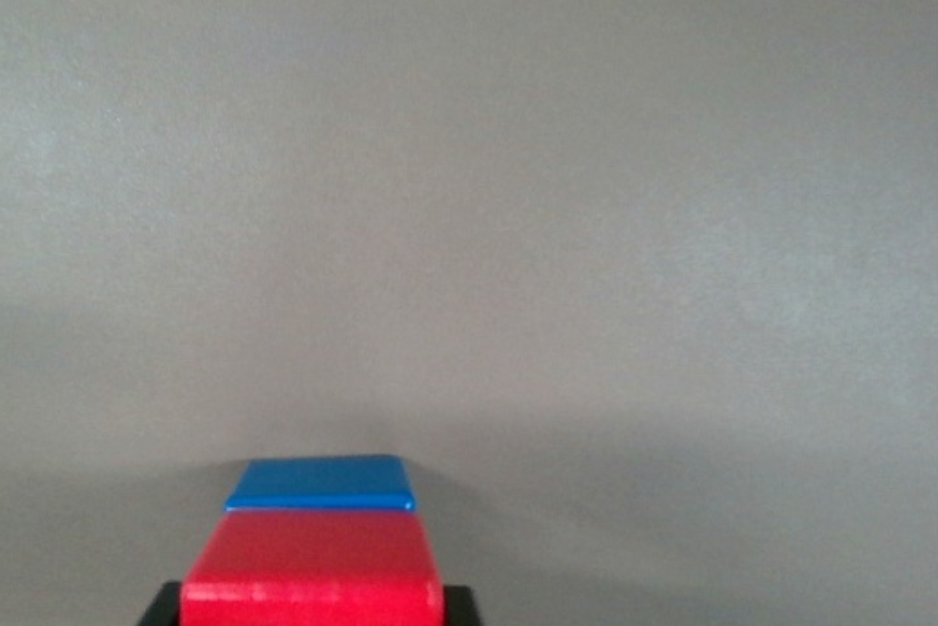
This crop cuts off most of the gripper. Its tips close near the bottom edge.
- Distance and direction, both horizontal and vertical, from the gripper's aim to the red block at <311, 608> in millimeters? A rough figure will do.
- 1 millimetre left and 17 millimetres up
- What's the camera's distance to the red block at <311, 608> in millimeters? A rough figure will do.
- 134 millimetres
